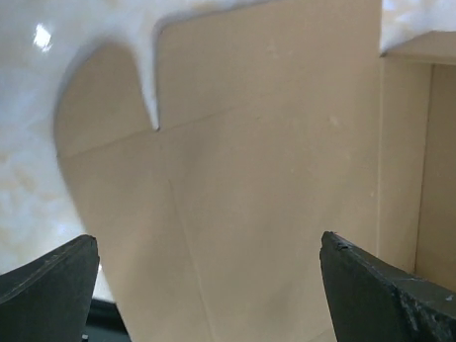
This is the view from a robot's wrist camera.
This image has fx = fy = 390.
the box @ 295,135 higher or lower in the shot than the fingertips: Higher
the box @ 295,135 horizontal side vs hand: Right
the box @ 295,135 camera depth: 28.1 cm
